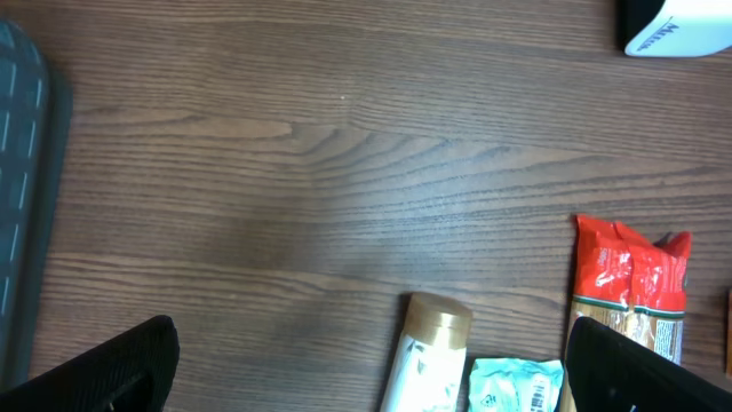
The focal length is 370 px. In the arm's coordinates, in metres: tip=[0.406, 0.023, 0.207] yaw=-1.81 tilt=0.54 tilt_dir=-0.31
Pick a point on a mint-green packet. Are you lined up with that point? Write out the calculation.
Mint-green packet: at (515, 383)
Going straight down, the gripper lands at: (354, 269)
Offset right in the image: about 0.124 m
Offset up in the image: about -0.085 m
Image right, in the arm's axes = (cos(yaw), sin(yaw)) = (cos(-1.81), sin(-1.81)) = (-0.237, -0.972)
Image up, in the arm's axes = (-sin(yaw), cos(yaw)) = (0.972, -0.237)
Move = offset right * image right + offset up * image up = 0.124 * (-0.237, -0.972) + (-0.085) * (0.972, -0.237) = (-0.112, -0.100) m
Goal = tip + move = (0.406, 0.023) + (-0.112, -0.100) = (0.294, -0.077) m
Length of the move = sqrt((-0.112)^2 + (-0.100)^2) = 0.150 m
Lined up (within 0.02 m)? 0.150 >= 0.02, so no
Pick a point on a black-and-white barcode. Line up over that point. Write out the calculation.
Black-and-white barcode: at (540, 396)
Going straight down, the gripper lands at: (354, 269)
Offset right in the image: about 0.144 m
Offset up in the image: about -0.095 m
Image right, in the arm's axes = (cos(yaw), sin(yaw)) = (cos(-1.81), sin(-1.81)) = (-0.237, -0.972)
Image up, in the arm's axes = (-sin(yaw), cos(yaw)) = (0.972, -0.237)
Move = offset right * image right + offset up * image up = 0.144 * (-0.237, -0.972) + (-0.095) * (0.972, -0.237) = (-0.126, -0.117) m
Goal = tip + move = (0.406, 0.023) + (-0.126, -0.117) = (0.280, -0.094) m
Length of the move = sqrt((-0.126)^2 + (-0.117)^2) = 0.172 m
Lined up before the move (within 0.02 m)? 0.172 >= 0.02, so no
